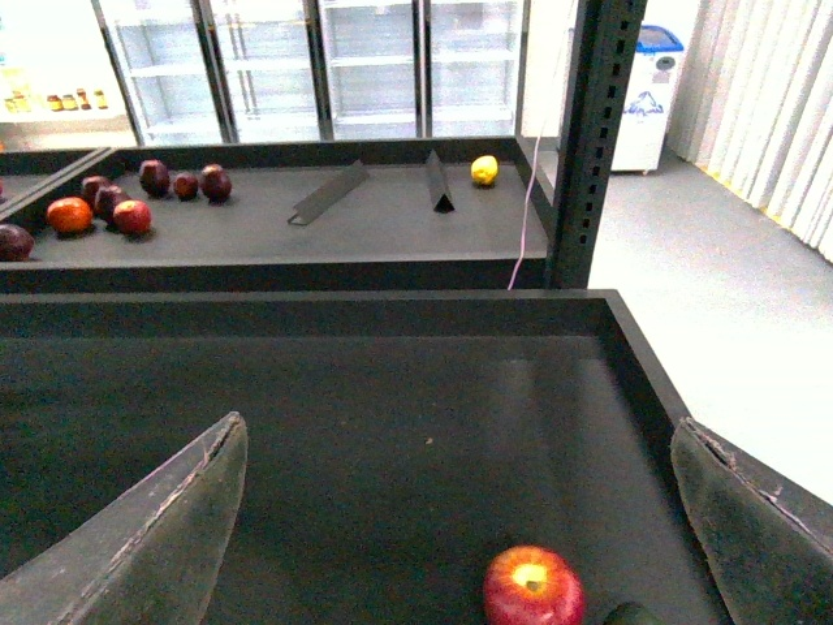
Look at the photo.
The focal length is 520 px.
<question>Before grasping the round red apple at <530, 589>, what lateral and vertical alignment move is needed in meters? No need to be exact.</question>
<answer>0.08 m to the right / 0.33 m down</answer>
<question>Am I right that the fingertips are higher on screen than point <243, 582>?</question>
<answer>Yes</answer>
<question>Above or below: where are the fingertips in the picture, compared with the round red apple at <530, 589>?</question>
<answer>Above</answer>
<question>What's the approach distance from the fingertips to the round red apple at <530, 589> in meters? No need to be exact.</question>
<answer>About 0.17 m</answer>
